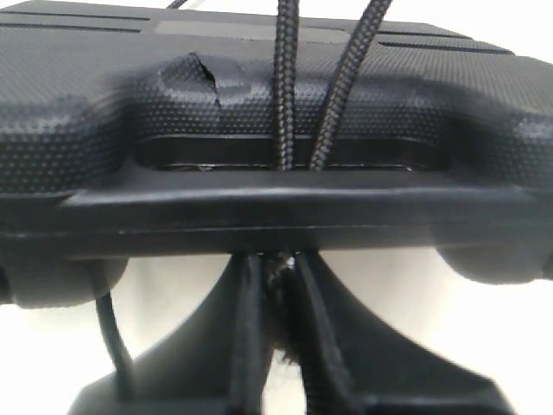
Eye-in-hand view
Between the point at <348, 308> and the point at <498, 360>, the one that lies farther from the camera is the point at <498, 360>.
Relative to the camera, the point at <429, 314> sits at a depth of 27.1 centimetres.
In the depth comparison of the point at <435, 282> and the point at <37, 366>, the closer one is the point at <37, 366>.
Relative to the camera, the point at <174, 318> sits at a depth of 25.3 centimetres.
